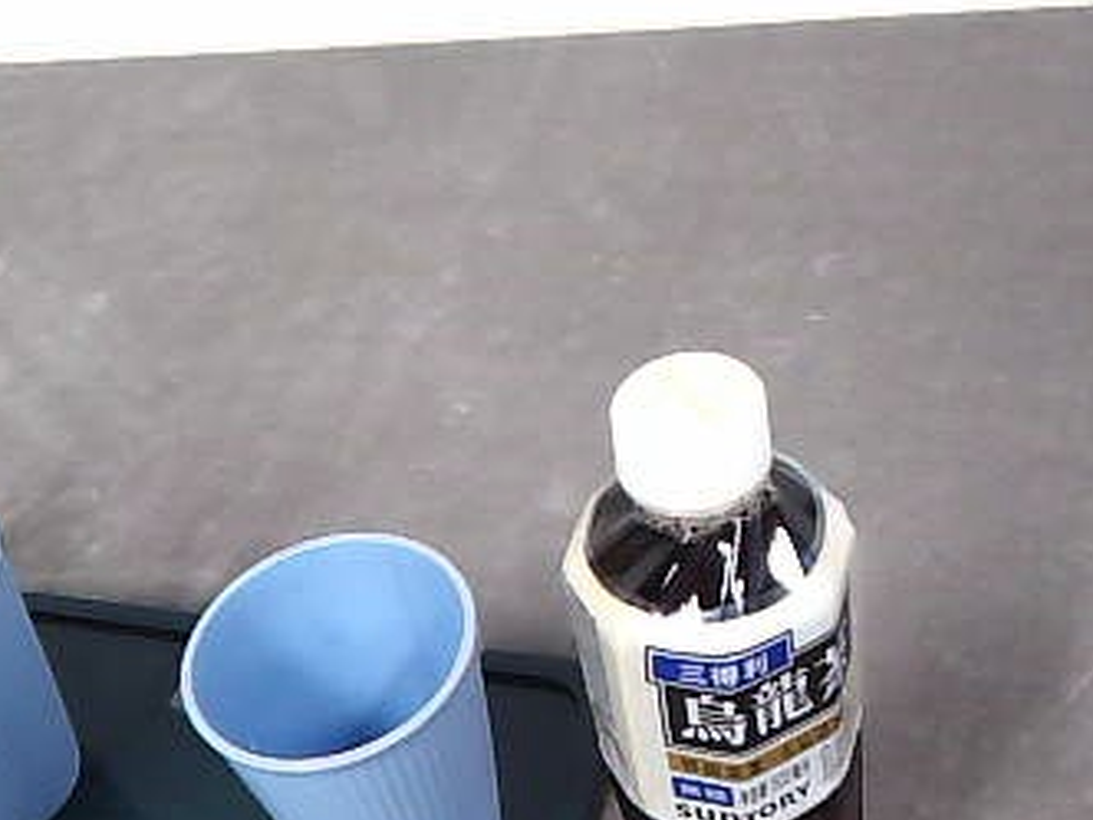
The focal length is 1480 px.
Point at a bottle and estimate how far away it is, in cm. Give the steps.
Position in the image: (706, 561)
Edge pixels: (591, 691), (854, 682)
Apparent span = sqrt((854 - 591)**2 + (691 - 682)**2) = 263 px
Physical span ~ 5.7 cm
Depth = focal length * physical span / apparent span = 1480 * 5.7 / 263 = 32.1 cm
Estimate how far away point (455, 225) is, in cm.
69.4
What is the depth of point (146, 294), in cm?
71.1
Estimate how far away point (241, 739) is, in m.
0.42
